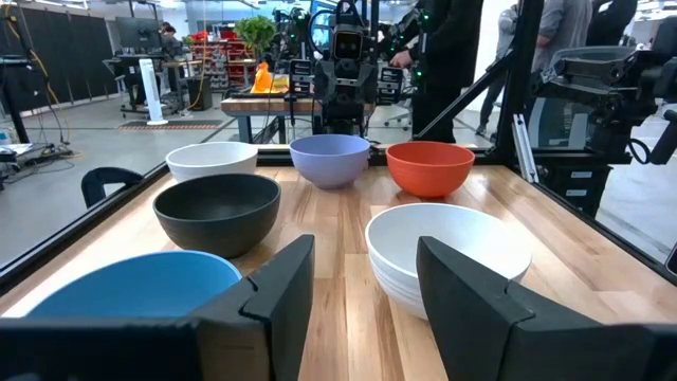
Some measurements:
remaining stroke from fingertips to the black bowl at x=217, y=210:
0.34 m.
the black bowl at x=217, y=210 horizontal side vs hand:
Left.
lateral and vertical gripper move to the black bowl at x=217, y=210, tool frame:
0.18 m left; 0.13 m down.
